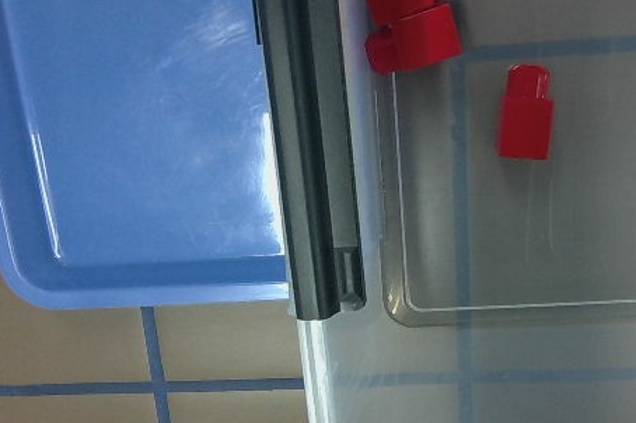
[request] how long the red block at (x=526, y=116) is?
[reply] I'd put the red block at (x=526, y=116) at 6 centimetres.
